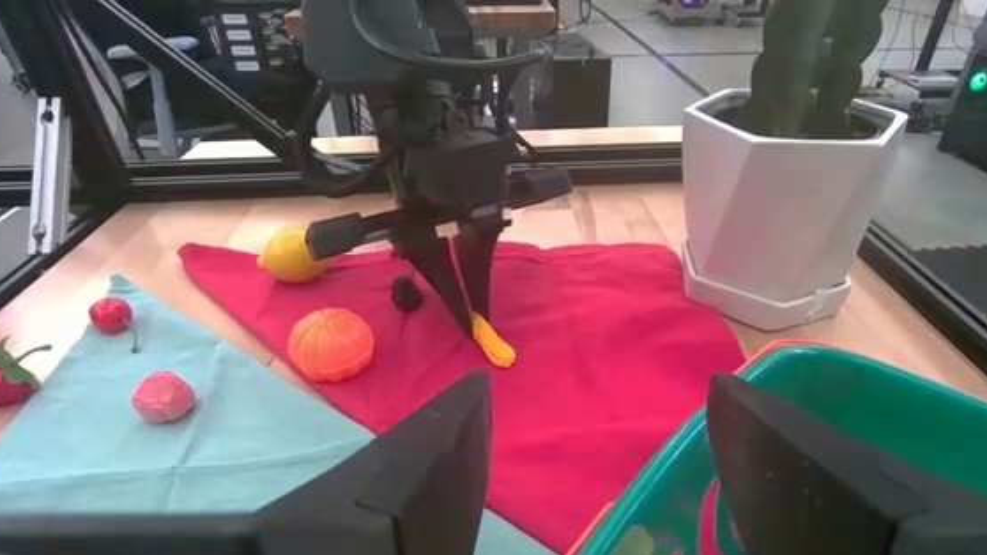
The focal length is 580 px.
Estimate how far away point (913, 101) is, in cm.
341.4
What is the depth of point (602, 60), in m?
2.416
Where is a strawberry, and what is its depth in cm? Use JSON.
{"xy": [6, 382], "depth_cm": 34.8}
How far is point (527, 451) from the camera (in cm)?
32.3
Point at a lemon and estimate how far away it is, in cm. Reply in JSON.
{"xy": [285, 258], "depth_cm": 44.9}
